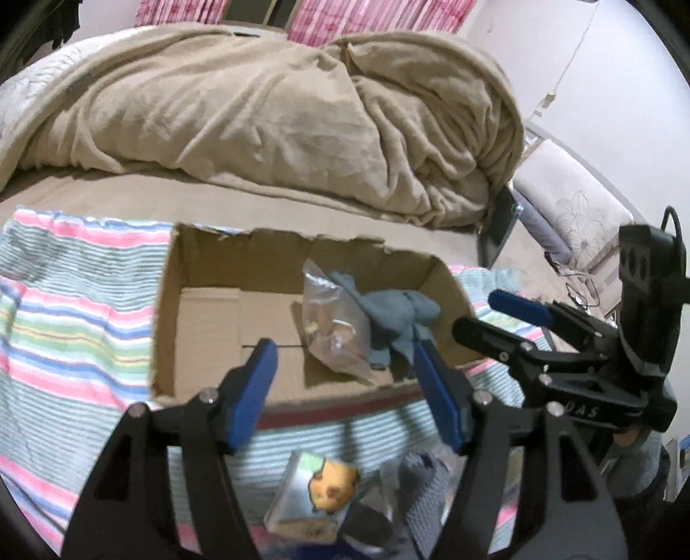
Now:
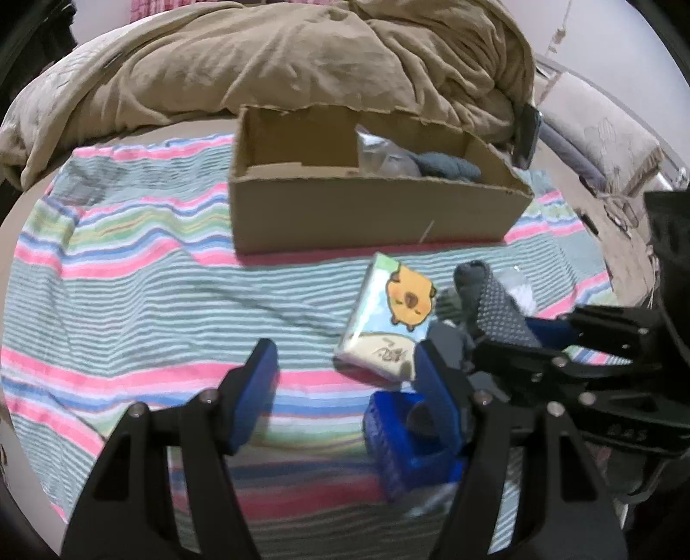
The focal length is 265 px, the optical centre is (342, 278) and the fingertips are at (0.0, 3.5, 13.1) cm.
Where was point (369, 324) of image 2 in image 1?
[292, 513]
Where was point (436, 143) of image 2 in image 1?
[396, 271]
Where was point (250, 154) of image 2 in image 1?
[184, 275]
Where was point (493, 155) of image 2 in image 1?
[458, 289]
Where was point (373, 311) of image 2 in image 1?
[295, 502]
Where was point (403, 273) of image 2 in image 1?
[327, 470]
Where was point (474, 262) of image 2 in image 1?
[419, 461]
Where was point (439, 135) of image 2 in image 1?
[402, 261]
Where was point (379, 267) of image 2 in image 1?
[302, 467]
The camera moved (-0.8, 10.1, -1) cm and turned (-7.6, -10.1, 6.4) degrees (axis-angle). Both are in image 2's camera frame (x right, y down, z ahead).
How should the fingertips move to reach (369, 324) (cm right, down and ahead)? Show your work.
Same point in image 1: (292, 513)
Lens distortion: too large to triangulate
Depth by eye ≈ 13.6 cm
Right of the camera = (x - centre x) · depth / focal length = (369 - 342) · 13.6 / 265 = 1.4 cm
Down from the camera = (y - centre y) · depth / focal length = (324 - 278) · 13.6 / 265 = 2.4 cm
From the fingertips = (right, down, depth) - fingertips = (1.4, 2.4, 13.6) - (0.0, 3.5, 13.1) = (1.4, -1.1, 0.5) cm
Between the fingers? maybe
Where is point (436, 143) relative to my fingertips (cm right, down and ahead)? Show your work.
Same point in image 1: (396, 271)
Lens distortion: too large to triangulate
Depth by eye ≈ 25.6 cm
Right of the camera ≈ 10.4 cm
Down from the camera ≈ -15.2 cm
From the fingertips = (right, down, depth) - fingertips = (10.4, -15.2, 25.6) - (0.0, 3.5, 13.1) = (10.4, -18.7, 12.5) cm
Between the fingers? no
